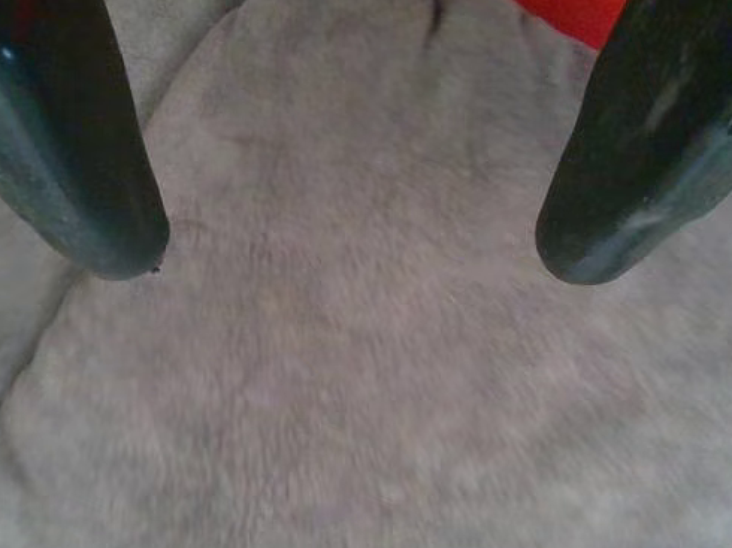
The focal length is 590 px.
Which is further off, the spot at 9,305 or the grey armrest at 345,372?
the spot at 9,305
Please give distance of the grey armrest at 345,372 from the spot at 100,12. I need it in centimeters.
11.4cm
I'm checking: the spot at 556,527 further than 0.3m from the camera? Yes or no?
no
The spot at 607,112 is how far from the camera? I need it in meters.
0.080m
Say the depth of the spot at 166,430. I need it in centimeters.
19.0cm
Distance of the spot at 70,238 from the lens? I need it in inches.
3.0in
